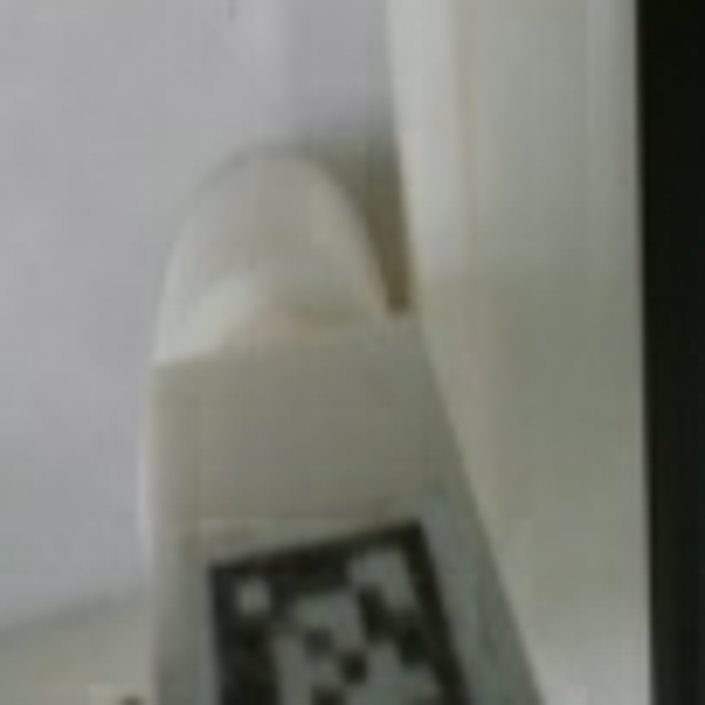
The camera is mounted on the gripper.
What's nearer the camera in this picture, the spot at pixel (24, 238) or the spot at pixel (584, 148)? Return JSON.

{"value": "spot at pixel (584, 148)"}

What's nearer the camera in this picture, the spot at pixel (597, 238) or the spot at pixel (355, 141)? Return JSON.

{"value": "spot at pixel (597, 238)"}

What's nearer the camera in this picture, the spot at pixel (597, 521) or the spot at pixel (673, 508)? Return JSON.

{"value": "spot at pixel (597, 521)"}

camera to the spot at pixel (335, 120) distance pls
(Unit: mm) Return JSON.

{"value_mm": 150}

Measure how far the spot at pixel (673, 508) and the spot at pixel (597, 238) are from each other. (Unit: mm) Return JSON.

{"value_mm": 50}

